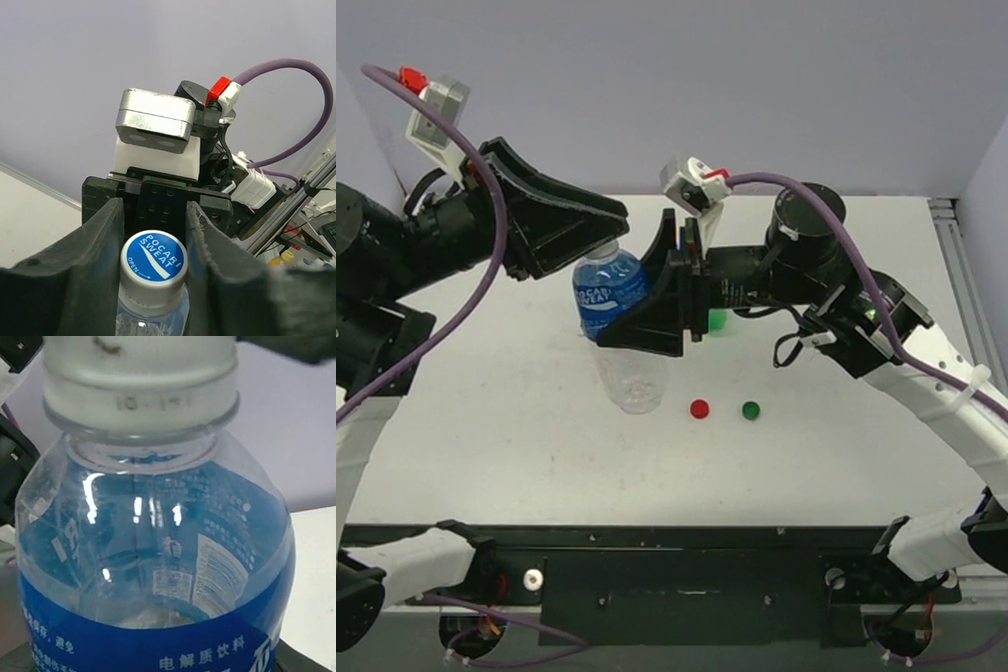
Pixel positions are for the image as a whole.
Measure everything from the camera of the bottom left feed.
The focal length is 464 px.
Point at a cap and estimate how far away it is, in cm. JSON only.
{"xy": [140, 362], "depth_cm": 6.4}
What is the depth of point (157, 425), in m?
0.070
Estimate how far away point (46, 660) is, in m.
0.084
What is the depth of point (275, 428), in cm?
67.0
